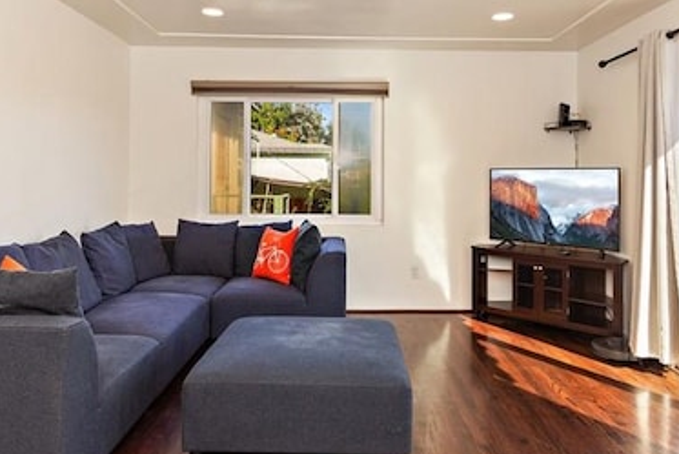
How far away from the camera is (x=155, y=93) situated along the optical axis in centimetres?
466

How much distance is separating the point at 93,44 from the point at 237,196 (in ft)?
5.56

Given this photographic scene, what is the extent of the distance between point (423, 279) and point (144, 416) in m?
2.73

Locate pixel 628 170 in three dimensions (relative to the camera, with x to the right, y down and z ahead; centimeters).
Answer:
(213, -42, 382)

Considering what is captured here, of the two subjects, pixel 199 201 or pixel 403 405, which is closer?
pixel 403 405

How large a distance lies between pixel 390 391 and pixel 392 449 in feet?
0.79

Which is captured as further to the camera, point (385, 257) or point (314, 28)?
point (385, 257)

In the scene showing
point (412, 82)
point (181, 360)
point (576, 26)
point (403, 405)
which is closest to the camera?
point (403, 405)

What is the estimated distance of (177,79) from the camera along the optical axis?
15.3ft

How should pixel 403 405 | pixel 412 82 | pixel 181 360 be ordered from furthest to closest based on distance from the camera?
pixel 412 82, pixel 181 360, pixel 403 405

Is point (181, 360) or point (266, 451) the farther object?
point (181, 360)

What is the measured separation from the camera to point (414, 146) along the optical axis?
4.68 meters

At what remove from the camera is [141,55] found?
462 centimetres

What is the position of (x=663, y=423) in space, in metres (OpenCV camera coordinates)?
(1.59, 0.96, 2.61)

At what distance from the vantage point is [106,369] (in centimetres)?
221

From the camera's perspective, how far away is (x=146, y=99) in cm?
466

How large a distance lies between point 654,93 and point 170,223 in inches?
154

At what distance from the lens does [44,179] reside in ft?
11.0

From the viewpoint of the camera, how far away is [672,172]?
125 inches

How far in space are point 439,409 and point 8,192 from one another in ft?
8.68

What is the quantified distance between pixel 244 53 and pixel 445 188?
2148mm

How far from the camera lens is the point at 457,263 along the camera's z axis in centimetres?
476

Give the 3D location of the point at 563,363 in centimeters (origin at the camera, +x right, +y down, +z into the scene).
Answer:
(146, 88, 346)
